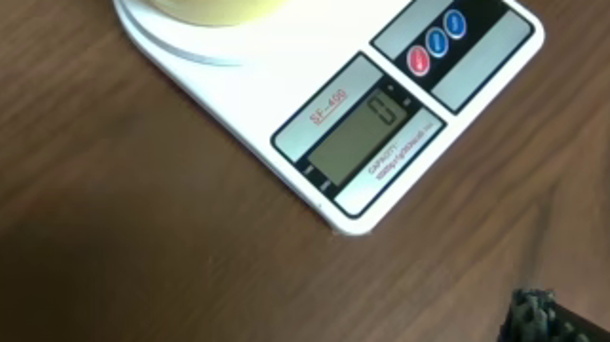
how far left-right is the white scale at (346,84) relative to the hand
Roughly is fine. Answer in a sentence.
My estimate is 7 centimeters right.
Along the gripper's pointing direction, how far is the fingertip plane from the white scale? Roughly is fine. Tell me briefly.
21 centimeters ahead.
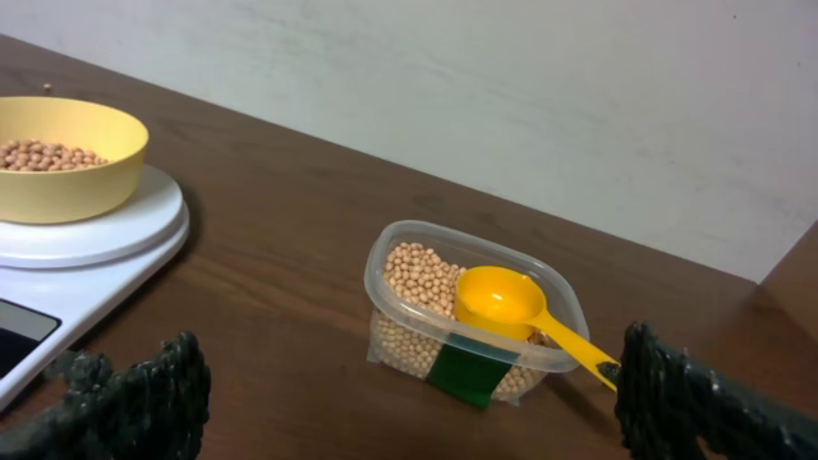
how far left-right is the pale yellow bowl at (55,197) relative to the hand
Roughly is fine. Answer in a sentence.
My estimate is 21 centimeters left.
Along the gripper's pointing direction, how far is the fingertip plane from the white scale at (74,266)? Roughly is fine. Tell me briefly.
16 centimeters ahead.
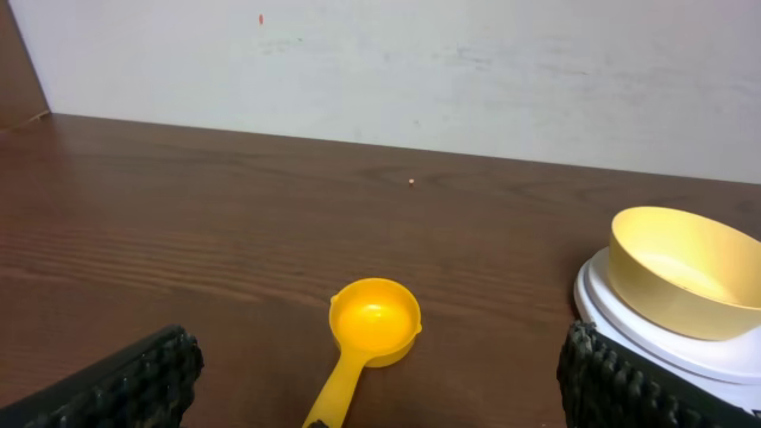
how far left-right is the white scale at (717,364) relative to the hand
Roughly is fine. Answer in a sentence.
My estimate is 23 centimeters right.
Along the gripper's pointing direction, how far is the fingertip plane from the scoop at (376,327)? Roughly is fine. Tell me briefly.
15 centimeters ahead.
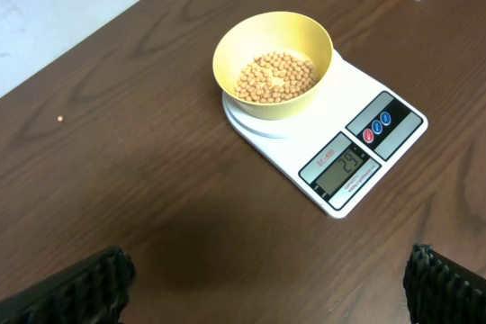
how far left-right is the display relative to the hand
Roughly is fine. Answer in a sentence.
My estimate is 8 centimeters right.
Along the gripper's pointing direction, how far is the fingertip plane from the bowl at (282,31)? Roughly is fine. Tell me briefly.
28 centimeters ahead.
